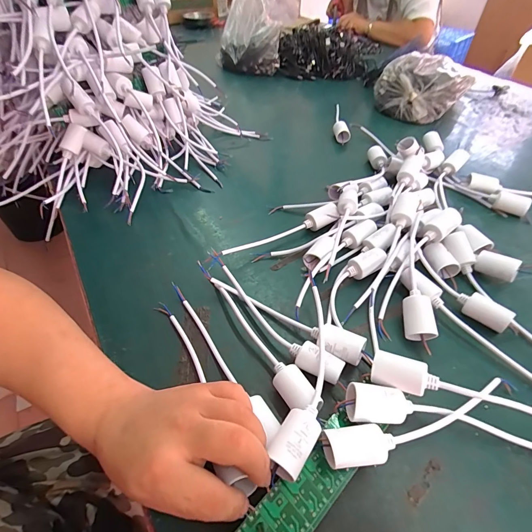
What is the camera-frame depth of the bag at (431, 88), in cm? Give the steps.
Edge pixels: (374, 84), (474, 84)
Actual size parallel to the image plane: about 23.4 cm
Size in the image = 474 - 374 = 100 px
Focal length: about 320 px
Distance = focal length * actual size / size in the image = 320 * 23.4 / 100 = 74.9 cm
